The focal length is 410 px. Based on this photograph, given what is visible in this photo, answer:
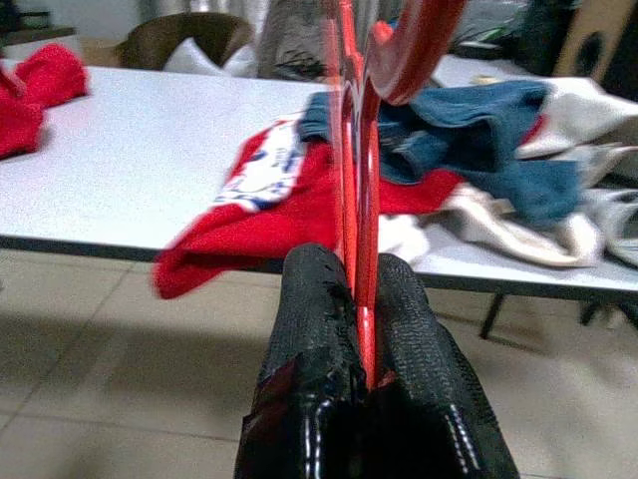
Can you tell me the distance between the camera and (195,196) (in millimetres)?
430

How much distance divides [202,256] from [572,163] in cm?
34.7

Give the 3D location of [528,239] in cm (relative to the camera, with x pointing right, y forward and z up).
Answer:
(18.5, 34.9, -0.5)

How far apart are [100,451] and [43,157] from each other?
68.3cm

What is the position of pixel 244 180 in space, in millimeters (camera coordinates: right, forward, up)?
(-72, 414, 55)

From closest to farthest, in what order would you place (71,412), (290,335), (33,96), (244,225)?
(290,335)
(244,225)
(33,96)
(71,412)

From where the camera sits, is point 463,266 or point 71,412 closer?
point 463,266

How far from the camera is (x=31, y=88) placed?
626 millimetres

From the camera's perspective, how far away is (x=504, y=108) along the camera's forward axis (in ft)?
1.15

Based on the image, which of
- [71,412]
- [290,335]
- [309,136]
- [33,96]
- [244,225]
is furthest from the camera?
[71,412]

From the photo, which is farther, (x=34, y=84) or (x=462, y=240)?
(x=34, y=84)

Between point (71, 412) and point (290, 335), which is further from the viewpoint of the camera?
point (71, 412)

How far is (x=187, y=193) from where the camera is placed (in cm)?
43.5

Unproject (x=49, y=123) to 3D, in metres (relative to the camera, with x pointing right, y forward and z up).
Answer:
(-0.383, 0.586, 0.159)

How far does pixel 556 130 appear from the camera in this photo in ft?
1.59

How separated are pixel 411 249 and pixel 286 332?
10.04 inches

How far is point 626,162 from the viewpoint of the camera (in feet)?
1.29

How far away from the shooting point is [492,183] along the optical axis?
0.37 metres

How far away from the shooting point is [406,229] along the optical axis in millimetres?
332

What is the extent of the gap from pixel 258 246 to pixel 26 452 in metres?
0.90

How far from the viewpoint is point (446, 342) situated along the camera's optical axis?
64 millimetres

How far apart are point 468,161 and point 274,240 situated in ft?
0.66

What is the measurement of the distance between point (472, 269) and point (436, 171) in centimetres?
10.2
